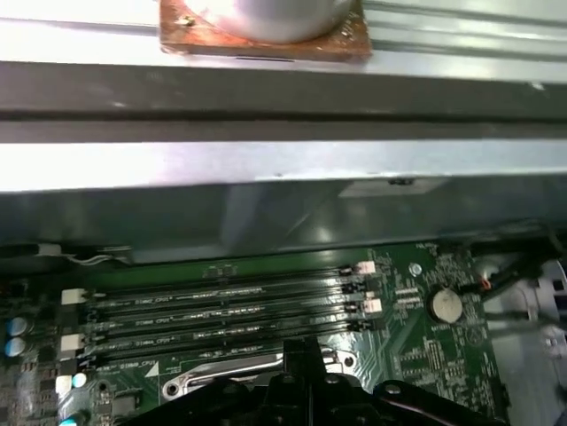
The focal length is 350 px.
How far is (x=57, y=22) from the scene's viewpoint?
23.0 centimetres

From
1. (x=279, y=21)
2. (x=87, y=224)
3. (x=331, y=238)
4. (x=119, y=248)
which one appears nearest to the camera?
(x=87, y=224)

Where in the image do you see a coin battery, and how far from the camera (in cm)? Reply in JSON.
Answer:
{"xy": [445, 306], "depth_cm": 21.0}

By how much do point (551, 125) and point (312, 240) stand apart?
0.416 feet

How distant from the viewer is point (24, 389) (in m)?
0.161

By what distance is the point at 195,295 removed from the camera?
18.6 centimetres

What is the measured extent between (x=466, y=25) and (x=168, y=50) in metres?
0.256

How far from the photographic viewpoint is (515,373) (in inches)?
9.05

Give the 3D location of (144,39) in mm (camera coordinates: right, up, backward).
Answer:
(-95, 122, -241)

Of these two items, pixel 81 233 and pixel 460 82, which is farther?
pixel 81 233

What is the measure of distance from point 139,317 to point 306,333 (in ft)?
0.290

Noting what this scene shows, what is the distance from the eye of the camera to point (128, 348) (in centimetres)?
17.3

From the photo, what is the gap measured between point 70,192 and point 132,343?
0.151 meters

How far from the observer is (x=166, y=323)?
7.09 inches

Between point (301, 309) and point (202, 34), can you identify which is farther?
point (202, 34)

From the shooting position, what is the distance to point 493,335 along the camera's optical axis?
0.771ft

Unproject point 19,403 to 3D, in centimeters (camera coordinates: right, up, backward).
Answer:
(-12.0, -8.6, -16.0)

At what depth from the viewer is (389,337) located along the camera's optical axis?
8.02 inches
